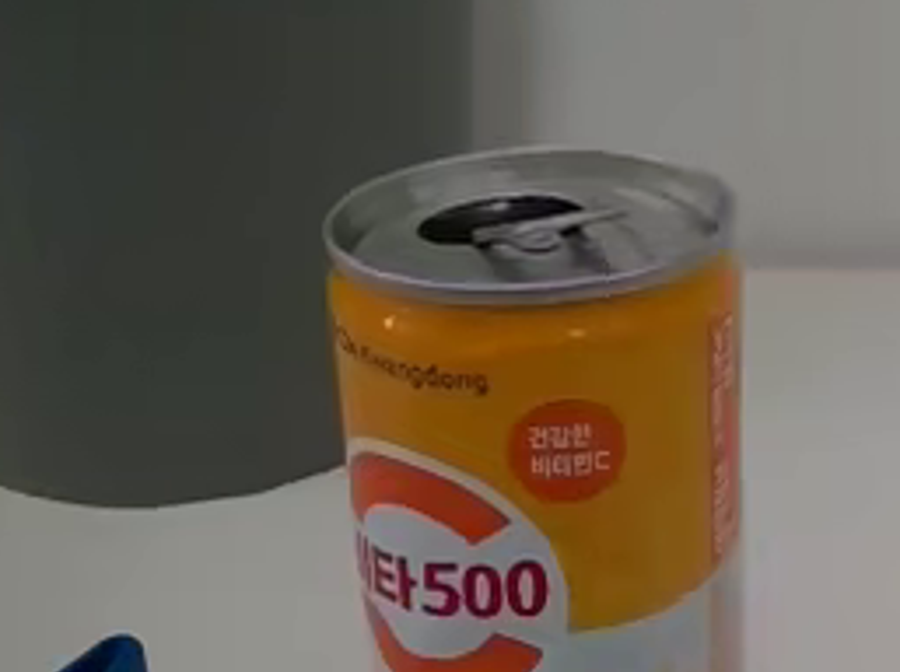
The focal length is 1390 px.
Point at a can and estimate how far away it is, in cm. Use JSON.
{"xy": [537, 407], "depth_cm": 15.3}
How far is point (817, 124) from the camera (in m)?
0.498
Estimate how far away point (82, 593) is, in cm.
32.5
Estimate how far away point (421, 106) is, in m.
0.368
